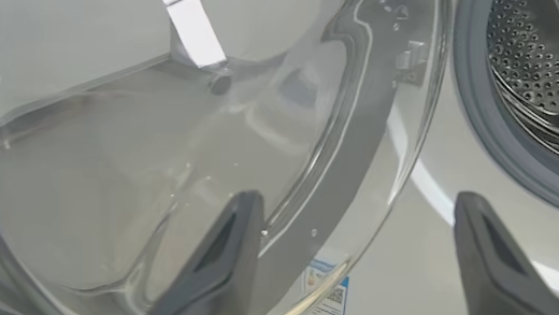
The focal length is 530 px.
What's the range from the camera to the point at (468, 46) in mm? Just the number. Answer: 444
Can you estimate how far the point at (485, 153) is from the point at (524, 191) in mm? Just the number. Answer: 53
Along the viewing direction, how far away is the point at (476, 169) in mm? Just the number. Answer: 498
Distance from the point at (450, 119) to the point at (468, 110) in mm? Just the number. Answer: 20
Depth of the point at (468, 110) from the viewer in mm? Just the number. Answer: 474
